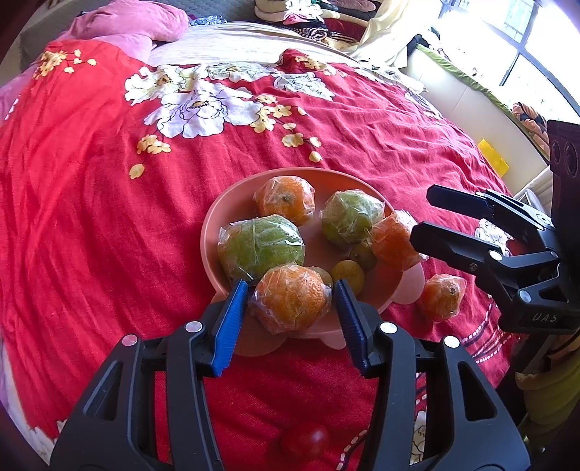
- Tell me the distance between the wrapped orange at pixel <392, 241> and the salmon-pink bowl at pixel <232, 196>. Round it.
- 12 cm
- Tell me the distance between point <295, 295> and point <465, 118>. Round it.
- 187 cm
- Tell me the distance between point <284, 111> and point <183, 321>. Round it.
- 25 cm
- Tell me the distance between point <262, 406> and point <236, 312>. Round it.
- 7 cm
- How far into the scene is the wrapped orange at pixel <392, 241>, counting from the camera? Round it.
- 13 cm
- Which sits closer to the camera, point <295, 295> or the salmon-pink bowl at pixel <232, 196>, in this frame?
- Point <295, 295>
